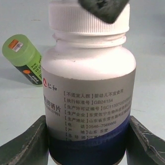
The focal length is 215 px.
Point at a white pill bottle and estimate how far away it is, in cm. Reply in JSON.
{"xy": [89, 89], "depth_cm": 10.0}
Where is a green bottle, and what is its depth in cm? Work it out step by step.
Pixel: (23, 59)
Edges: (17, 69), (36, 50)
Size in pixels = √((36 - 17)² + (69 - 50)²) = 27 px
Physical size ≈ 4.7 cm
Distance from the camera = focal length × physical size / size in pixels = 215 × 4.7 / 27 = 37.4 cm
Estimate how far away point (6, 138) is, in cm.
40.7
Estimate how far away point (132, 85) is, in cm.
11.5
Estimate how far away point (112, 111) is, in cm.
10.8
